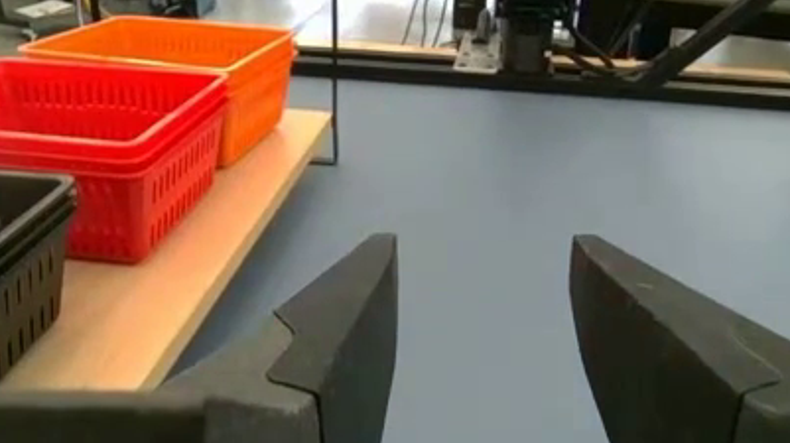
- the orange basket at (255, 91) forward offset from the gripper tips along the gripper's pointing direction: 32.4 centimetres
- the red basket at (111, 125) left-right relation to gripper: left
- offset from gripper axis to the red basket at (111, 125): 20.5 centimetres left; 6.0 centimetres down
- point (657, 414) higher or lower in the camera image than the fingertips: lower
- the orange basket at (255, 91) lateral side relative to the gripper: left
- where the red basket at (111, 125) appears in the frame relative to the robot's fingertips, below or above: above
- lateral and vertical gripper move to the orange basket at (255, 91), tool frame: 12.3 centimetres left; 4.8 centimetres down
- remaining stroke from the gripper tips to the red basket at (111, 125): 28.5 centimetres
